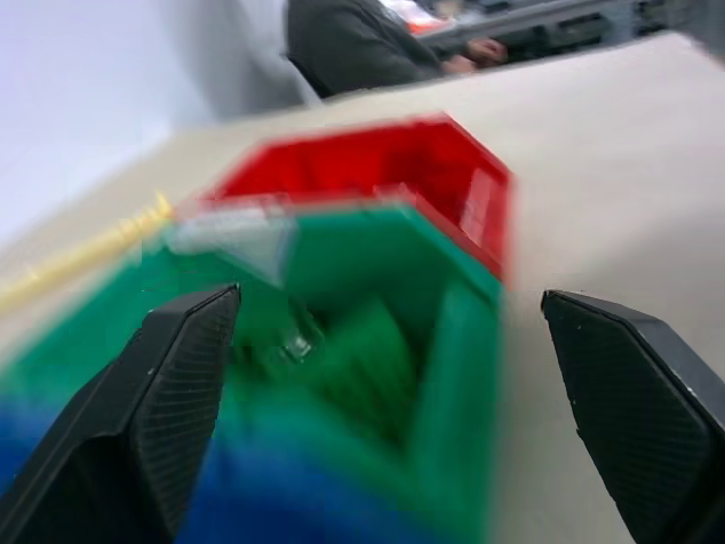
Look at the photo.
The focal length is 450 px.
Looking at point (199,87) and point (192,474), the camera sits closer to point (192,474).
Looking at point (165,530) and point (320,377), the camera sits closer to point (165,530).
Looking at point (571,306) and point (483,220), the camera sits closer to point (571,306).
